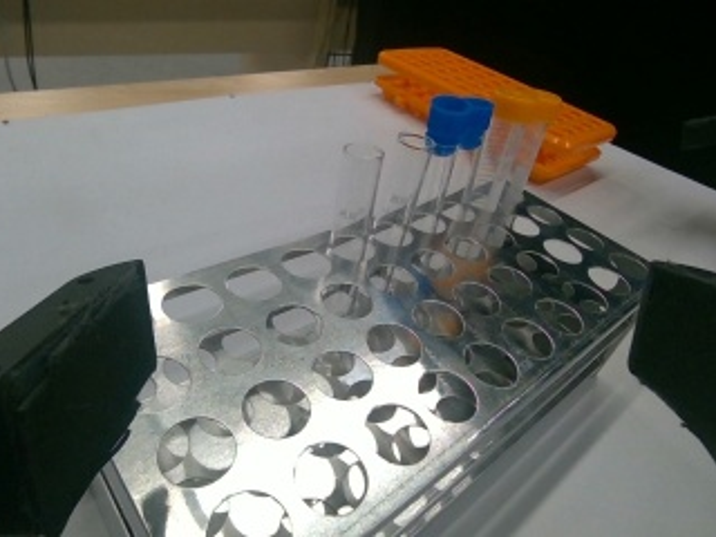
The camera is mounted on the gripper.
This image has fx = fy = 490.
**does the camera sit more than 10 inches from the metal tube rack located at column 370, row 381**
nope

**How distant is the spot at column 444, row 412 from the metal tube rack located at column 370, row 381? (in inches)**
0.9 inches

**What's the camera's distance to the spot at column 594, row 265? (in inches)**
9.1 inches

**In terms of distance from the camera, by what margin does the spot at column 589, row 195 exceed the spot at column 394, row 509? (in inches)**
14.1 inches

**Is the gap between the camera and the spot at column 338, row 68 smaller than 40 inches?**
yep

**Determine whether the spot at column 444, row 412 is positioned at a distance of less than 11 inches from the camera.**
yep

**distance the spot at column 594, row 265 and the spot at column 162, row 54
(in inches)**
66.7 inches

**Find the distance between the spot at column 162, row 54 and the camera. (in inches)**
62.0 inches

